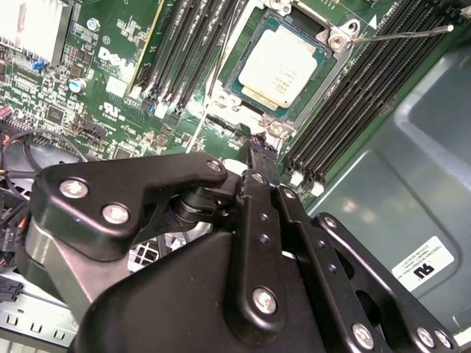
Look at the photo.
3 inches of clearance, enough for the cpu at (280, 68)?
Yes
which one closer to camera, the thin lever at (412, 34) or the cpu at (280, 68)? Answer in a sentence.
Of the thin lever at (412, 34) and the cpu at (280, 68), the lower depth value goes to the thin lever.
